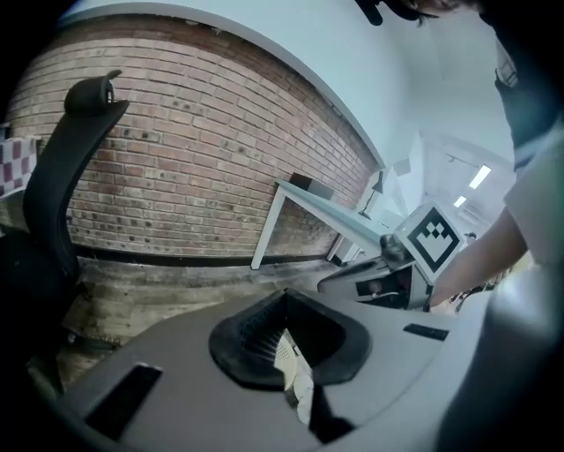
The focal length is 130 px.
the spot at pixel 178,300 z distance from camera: 58.5 cm
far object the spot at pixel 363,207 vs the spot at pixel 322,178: The spot at pixel 363,207
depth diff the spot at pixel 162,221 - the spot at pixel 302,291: 52.4 cm
